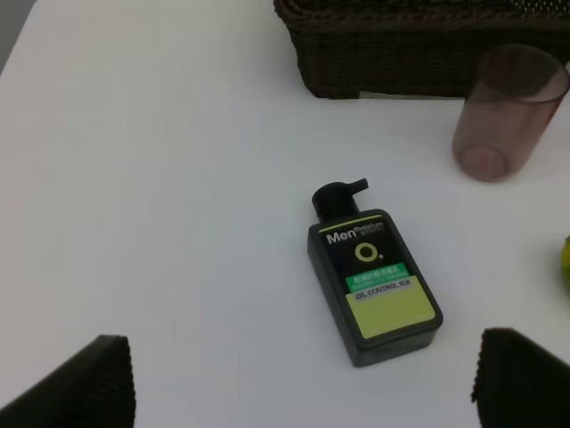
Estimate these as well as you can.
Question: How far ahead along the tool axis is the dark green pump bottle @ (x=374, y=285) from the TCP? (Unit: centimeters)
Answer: 22.5 centimeters

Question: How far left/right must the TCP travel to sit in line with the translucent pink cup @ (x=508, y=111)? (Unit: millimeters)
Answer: Right 160 millimeters

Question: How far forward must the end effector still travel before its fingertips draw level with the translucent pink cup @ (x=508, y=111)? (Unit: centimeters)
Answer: 29.9 centimeters

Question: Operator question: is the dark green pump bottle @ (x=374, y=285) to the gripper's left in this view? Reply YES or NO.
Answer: NO

